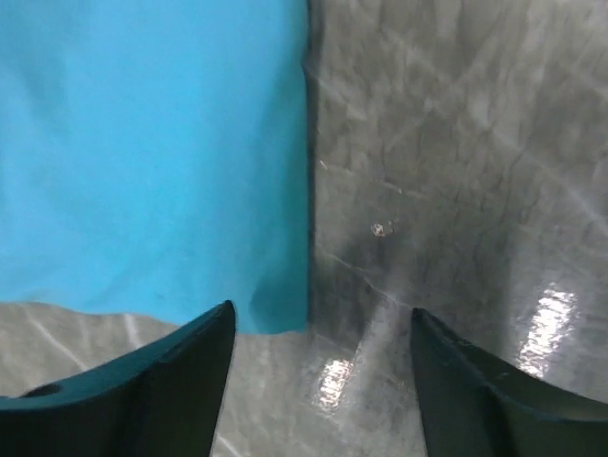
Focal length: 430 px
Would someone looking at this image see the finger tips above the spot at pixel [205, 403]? Yes.
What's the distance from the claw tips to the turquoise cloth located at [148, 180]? 9.9 cm.
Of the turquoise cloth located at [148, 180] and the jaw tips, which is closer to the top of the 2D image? The turquoise cloth located at [148, 180].
